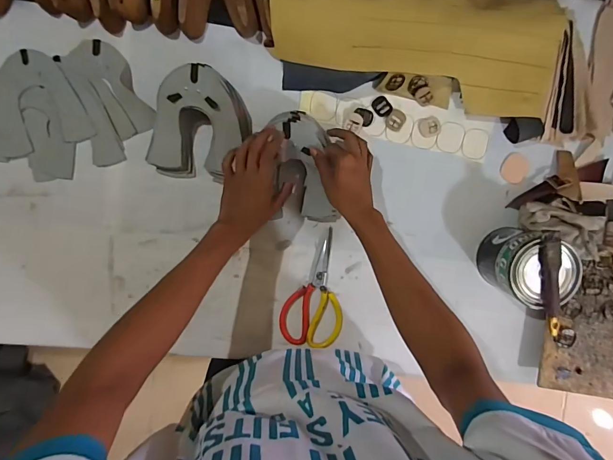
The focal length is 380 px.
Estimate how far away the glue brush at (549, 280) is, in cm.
54.7
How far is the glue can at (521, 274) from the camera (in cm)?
60.8
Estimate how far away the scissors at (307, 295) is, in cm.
66.3
